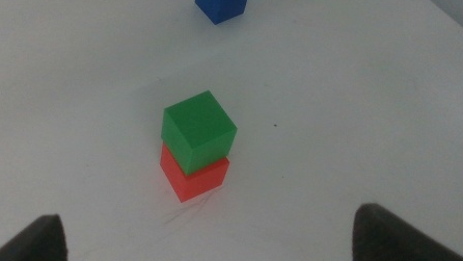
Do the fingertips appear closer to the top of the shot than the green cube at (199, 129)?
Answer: No.
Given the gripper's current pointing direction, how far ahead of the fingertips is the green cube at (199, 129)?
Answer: Still 30 cm.
